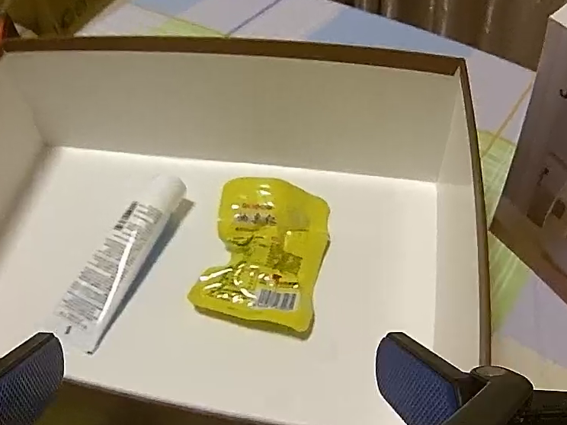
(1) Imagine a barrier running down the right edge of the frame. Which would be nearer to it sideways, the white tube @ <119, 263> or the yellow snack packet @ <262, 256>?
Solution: the yellow snack packet
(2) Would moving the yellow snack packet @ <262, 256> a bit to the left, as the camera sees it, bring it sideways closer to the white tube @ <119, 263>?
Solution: yes
